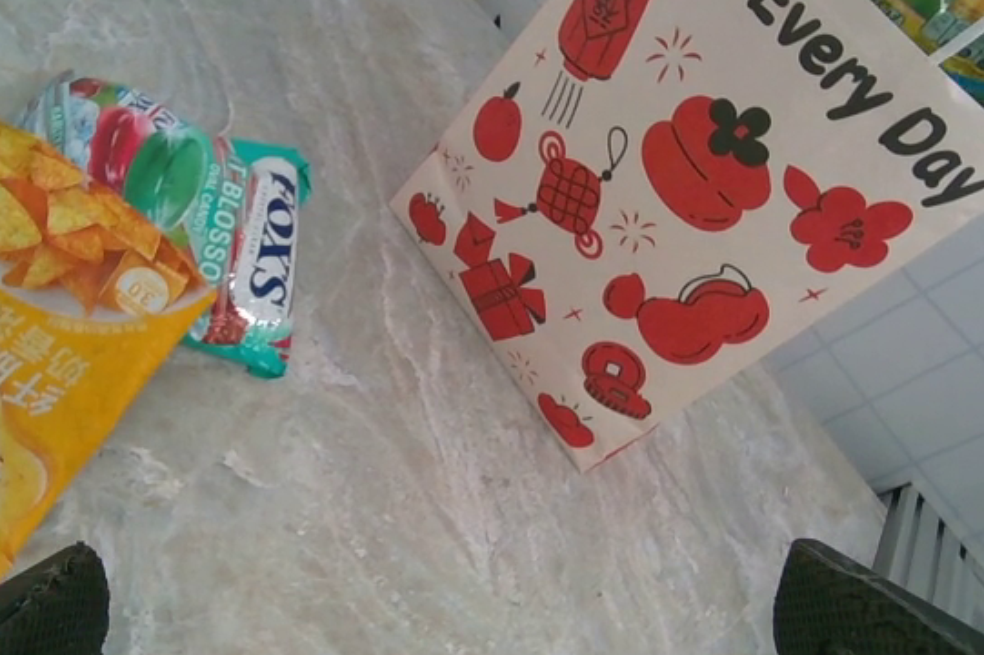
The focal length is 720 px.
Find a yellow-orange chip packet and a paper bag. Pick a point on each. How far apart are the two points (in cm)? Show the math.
Yellow-orange chip packet: pixel (17, 315), depth ≈ 26.7 cm
Paper bag: pixel (708, 150), depth ≈ 29.7 cm
Gap across the image ≈ 28.1 cm
Depth gap = 29.7 - 26.7 = 3.0 cm
Total distance = √(gap across the image² + depth gap²) = √(28.1² + 3.0²) = 28.3 cm
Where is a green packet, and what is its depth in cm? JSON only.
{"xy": [222, 197], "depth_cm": 33.3}
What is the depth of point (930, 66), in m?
0.240
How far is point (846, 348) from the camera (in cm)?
67.0
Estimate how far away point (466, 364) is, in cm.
42.6
